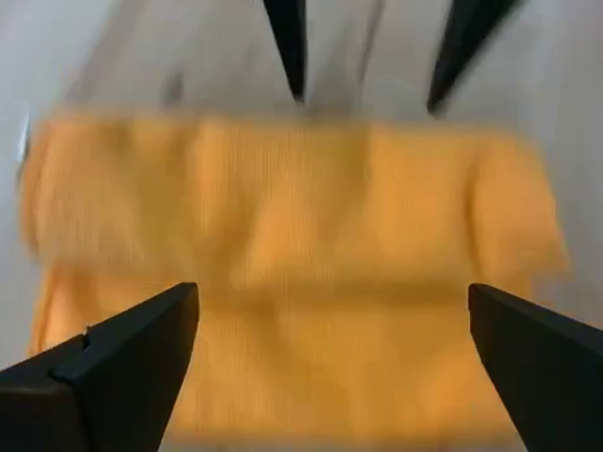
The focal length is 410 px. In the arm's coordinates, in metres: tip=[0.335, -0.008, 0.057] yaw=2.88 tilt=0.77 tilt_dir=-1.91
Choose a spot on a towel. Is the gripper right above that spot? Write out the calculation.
Towel: at (294, 215)
Spot straight below the gripper: (317, 331)
Offset right in the image ≈ -0.009 m
Offset up in the image ≈ 0.038 m
Image right, in the arm's axes = (cos(yaw), sin(yaw)) = (cos(2.88), sin(2.88)) = (-0.966, 0.259)
Image up, in the arm's axes = (-sin(yaw), cos(yaw)) = (-0.259, -0.966)
Move = offset right × image right + offset up × image up = -0.009 × (-0.966, 0.259) + 0.038 × (-0.259, -0.966) = (-0.001, -0.039) m
Target = tip + move = (0.335, -0.008) + (-0.001, -0.039) = (0.334, -0.047) m
Distance to move = √((-0.001)² + (-0.039)²) = 0.039 m
Lined up (within 0.02 m)? 0.039 ≥ 0.02, so no
